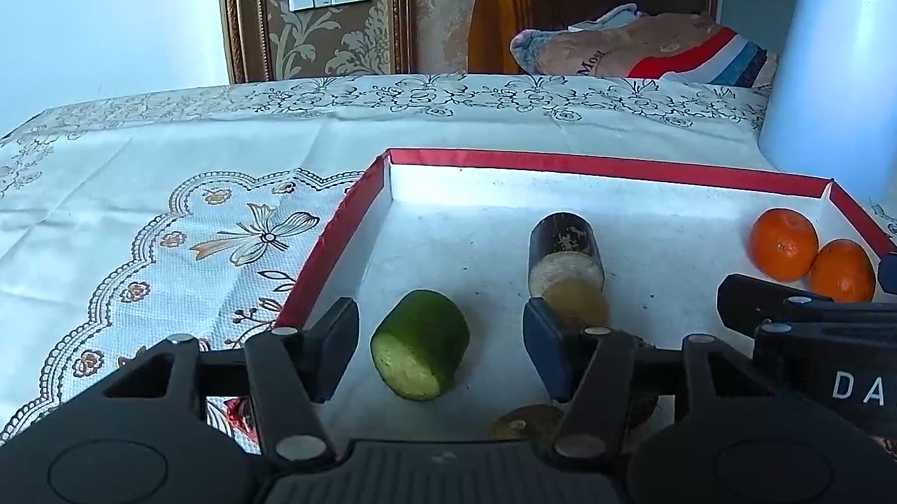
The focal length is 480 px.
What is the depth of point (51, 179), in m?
0.33
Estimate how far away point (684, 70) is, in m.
1.14
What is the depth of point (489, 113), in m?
0.44
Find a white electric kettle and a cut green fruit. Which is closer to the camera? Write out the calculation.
White electric kettle: at (836, 136), depth ≈ 29.7 cm
Cut green fruit: at (420, 343), depth ≈ 16.0 cm
Compare the depths: 16.0 < 29.7
Closer: cut green fruit
